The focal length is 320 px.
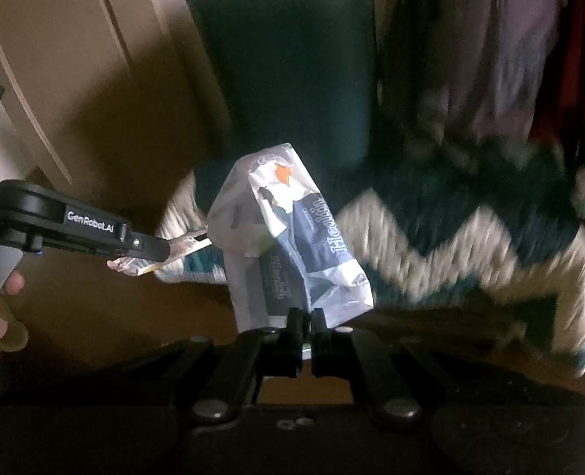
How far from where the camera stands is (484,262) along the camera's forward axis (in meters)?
0.350

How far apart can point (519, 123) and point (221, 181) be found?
469mm

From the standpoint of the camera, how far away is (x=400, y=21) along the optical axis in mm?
405

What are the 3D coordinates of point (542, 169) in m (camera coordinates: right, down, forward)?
(0.378, -0.104, 0.370)

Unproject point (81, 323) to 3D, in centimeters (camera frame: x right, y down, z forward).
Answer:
(-68.9, 27.8, 85.7)

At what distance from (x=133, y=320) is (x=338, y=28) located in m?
0.868

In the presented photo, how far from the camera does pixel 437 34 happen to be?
34.0cm

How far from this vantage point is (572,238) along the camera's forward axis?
0.288 metres

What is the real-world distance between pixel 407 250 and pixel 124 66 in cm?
86.6

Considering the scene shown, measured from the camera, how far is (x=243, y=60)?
338 mm

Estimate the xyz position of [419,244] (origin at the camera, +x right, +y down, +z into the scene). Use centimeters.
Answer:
(15.4, 0.8, 37.0)

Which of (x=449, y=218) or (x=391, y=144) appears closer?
(x=449, y=218)

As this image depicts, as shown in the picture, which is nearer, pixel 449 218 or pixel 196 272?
pixel 449 218

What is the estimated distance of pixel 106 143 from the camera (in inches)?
36.55

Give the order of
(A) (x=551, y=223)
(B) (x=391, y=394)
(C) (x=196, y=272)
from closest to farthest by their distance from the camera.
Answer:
(B) (x=391, y=394), (A) (x=551, y=223), (C) (x=196, y=272)

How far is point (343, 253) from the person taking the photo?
0.493 ft

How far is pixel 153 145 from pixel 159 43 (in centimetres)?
34.6

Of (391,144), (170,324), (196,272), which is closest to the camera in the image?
(391,144)

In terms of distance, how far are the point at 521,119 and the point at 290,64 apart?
0.339m

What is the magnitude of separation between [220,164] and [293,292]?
1.416 ft

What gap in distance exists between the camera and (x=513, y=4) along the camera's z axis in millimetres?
242

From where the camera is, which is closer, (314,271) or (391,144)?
(314,271)

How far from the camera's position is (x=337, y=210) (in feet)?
1.319
